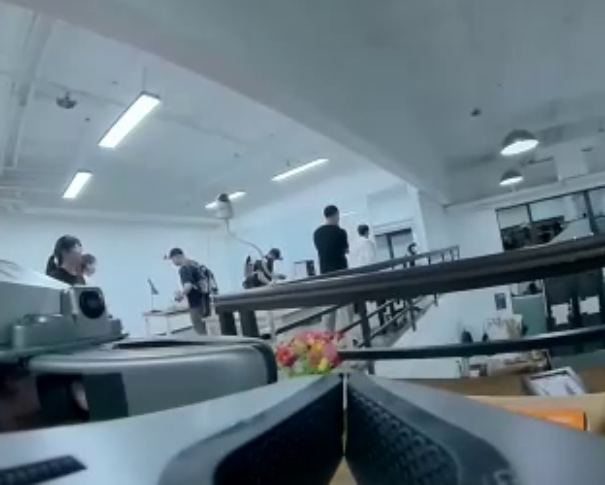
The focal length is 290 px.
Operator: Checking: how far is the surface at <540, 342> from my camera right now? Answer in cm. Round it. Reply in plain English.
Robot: The distance between the lens and the surface at <540, 342> is 47 cm.
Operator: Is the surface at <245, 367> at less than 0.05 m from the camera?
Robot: no
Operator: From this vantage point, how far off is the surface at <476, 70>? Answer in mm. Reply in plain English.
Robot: The surface at <476, 70> sits 2698 mm from the camera.
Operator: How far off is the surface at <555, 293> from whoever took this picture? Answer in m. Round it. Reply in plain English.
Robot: The surface at <555, 293> has a depth from the camera of 4.20 m.
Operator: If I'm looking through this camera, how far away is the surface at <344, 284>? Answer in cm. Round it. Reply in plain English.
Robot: Looking through the camera, the surface at <344, 284> is about 72 cm away.
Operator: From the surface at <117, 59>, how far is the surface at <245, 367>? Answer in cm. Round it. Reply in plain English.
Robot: Taking depth into account, the surface at <117, 59> and the surface at <245, 367> are 314 cm apart.
